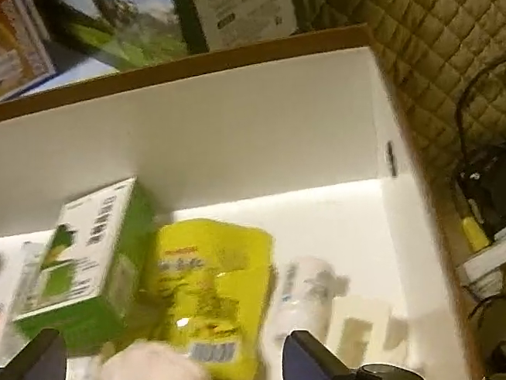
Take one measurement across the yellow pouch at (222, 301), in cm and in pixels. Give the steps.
True span ≈ 6.3 cm
Edge pixels: (156, 294), (266, 307)
Span in pixels = √((266 - 156)² + (307 - 294)²) = 111 px
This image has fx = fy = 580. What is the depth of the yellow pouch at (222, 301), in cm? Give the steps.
Depth = focal length × true span / span in pixels = 580 × 6.3 / 111 = 32.9 cm
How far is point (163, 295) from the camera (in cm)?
33.3
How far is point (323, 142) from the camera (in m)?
0.340
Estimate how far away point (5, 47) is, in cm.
52.6
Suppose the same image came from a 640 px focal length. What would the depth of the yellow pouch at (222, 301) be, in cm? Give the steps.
Depth = focal length × true span / span in pixels = 640 × 6.3 / 111 = 36.3 cm
